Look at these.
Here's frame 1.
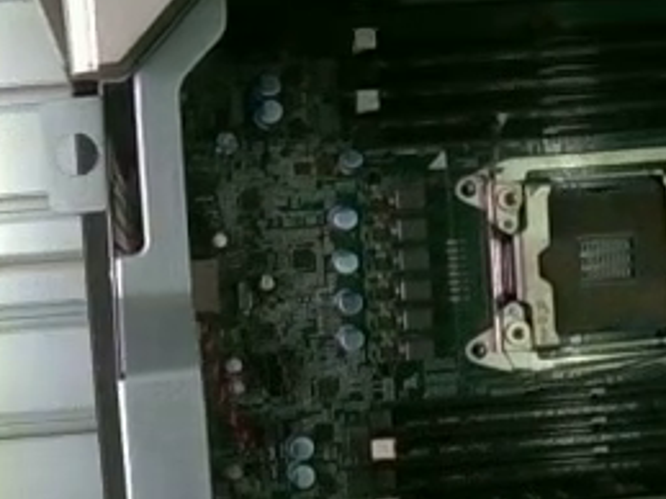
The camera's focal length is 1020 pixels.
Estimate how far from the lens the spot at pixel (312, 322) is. 35.4 centimeters.
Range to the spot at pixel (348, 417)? 35.4 centimeters.
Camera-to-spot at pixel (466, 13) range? 36.3 centimeters.
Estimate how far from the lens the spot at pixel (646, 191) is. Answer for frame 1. 37.3 centimeters.
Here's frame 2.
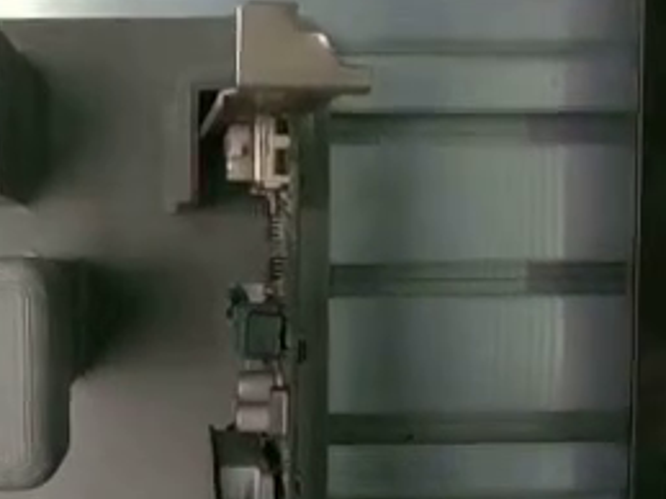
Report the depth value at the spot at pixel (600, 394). 27.9 centimeters.
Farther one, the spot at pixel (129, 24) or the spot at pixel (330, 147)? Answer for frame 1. The spot at pixel (330, 147).
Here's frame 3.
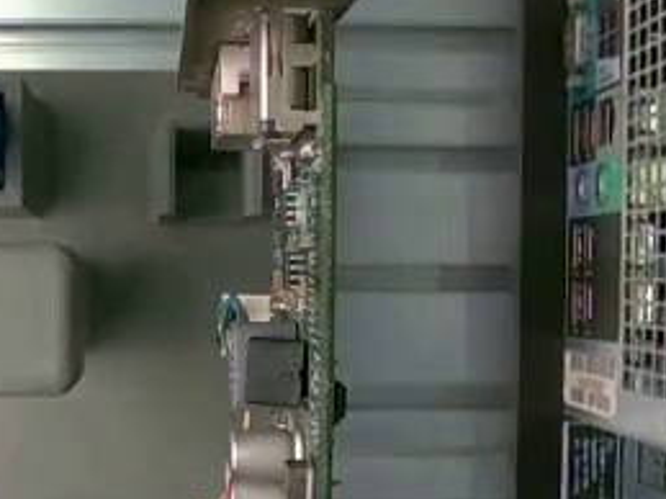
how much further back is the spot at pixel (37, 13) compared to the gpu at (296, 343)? 19.4 centimeters.
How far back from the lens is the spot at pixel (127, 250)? 32.6 centimeters.
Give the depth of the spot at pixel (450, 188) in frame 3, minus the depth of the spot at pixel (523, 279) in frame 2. 7.0 centimeters.
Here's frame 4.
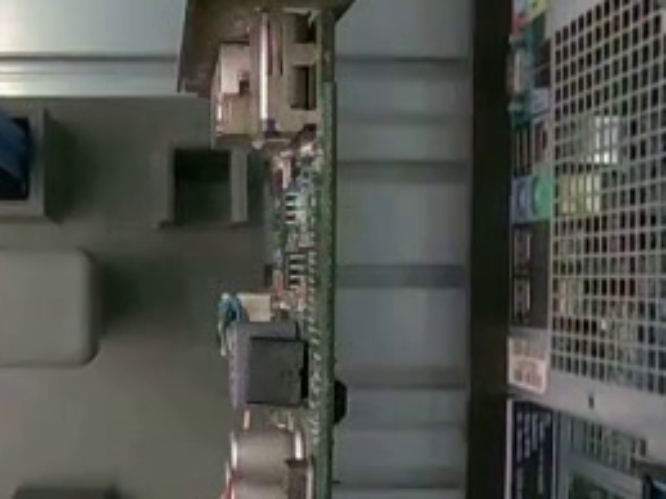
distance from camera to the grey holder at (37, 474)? 37.1 centimeters.
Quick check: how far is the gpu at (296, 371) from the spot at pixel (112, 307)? 25.7 centimeters.
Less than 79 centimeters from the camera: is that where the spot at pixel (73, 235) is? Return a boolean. True
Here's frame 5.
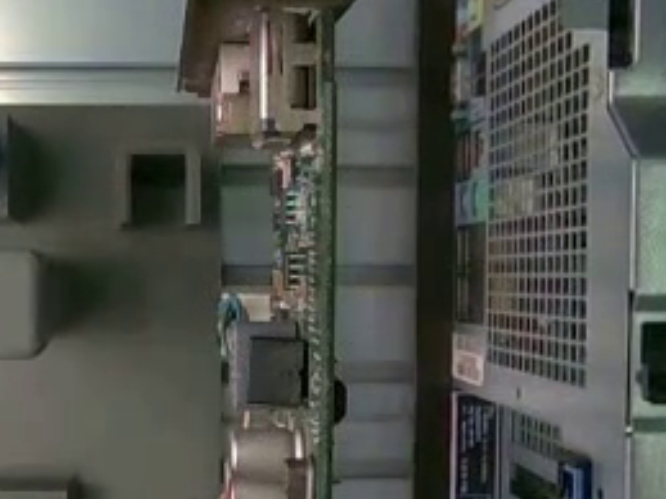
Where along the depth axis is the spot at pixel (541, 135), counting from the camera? 32.0 centimeters.
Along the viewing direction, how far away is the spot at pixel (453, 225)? 40.5 centimeters.
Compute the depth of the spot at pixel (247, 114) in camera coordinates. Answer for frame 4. 13.9 centimeters.
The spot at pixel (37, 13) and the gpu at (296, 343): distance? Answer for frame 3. 23.3 centimeters.
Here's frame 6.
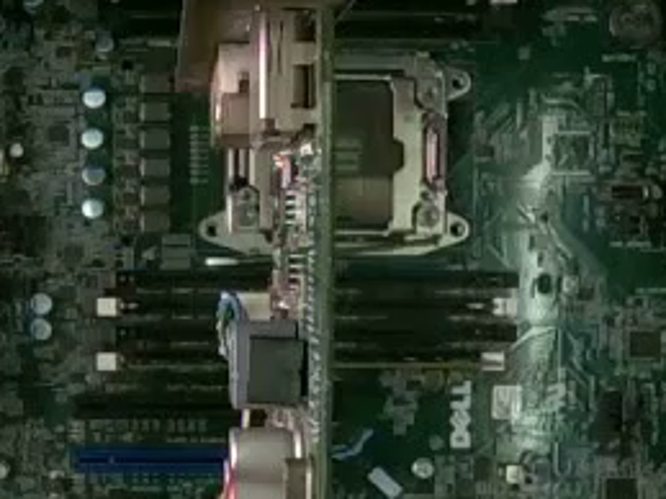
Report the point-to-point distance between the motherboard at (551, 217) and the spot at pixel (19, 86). 21.0 centimeters.
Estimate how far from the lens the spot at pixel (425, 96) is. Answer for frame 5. 40.6 centimeters.
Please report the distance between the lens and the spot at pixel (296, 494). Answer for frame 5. 13.7 centimeters.
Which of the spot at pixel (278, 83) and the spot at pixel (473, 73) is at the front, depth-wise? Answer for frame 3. The spot at pixel (278, 83).
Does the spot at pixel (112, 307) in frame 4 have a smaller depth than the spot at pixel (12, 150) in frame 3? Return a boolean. False
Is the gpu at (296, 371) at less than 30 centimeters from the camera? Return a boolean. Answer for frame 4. True
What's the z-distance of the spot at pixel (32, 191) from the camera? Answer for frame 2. 25.0 centimeters.
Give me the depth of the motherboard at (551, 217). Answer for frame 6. 40.8 centimeters.
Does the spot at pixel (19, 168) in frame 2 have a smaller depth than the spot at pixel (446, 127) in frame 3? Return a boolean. True
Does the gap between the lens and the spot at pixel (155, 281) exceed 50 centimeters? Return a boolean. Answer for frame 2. False
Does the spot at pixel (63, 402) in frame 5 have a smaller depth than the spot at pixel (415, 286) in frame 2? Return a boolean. False
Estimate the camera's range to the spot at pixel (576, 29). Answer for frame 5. 27.3 centimeters.
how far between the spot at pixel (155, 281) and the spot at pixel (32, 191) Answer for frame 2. 3.9 centimeters.
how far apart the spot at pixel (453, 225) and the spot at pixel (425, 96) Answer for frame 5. 5.1 centimeters.
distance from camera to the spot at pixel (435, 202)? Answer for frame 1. 36.2 centimeters.
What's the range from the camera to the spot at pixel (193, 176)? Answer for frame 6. 38.6 centimeters.
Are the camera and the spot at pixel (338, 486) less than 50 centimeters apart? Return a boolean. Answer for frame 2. True
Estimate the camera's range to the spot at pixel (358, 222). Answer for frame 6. 39.3 centimeters.
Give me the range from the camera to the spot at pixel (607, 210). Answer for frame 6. 41.2 centimeters.
